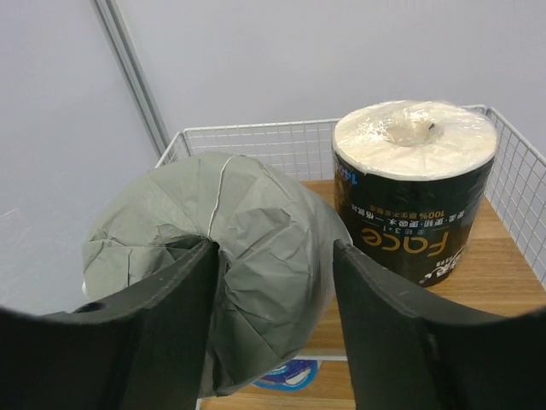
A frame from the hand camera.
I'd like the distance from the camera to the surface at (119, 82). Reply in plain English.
About 67.3 centimetres from the camera.

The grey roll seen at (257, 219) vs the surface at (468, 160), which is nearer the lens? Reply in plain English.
Pretty sure it's the grey roll seen at (257, 219).

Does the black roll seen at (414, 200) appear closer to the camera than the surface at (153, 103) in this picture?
Yep

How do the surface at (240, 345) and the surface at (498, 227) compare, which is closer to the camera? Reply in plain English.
The surface at (240, 345) is nearer.

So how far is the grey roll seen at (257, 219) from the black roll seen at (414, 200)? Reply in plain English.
My estimate is 10.7 centimetres.

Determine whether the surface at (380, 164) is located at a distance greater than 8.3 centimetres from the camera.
Yep

